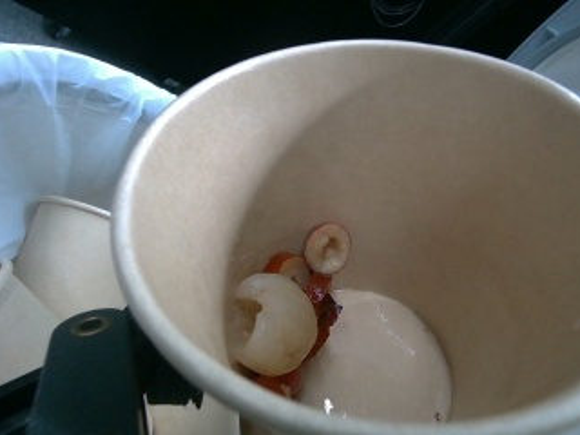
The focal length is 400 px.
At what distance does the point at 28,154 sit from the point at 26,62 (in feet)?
0.152

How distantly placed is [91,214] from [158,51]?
1.214 m

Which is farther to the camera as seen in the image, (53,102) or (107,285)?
(107,285)

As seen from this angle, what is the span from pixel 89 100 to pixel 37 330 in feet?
0.315

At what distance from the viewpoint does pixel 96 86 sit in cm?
17.1

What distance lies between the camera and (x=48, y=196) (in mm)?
196

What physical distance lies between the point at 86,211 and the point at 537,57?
0.217 meters

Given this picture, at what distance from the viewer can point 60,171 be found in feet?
0.650

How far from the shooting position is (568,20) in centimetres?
15.7

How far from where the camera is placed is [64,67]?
159mm

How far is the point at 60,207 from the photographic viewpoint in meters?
0.191

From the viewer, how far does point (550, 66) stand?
0.164m

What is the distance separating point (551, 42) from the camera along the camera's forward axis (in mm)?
160

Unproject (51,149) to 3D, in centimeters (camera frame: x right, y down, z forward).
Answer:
(-10.6, -3.0, 18.4)

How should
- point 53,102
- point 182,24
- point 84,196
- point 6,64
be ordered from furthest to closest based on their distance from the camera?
point 182,24 > point 84,196 > point 53,102 > point 6,64

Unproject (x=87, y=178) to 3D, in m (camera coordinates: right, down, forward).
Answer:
(-0.102, -0.020, 0.208)

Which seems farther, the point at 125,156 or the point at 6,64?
the point at 125,156

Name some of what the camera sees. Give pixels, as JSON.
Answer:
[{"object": "cup", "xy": [483, 182]}, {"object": "peeled white fruit", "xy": [274, 321]}]
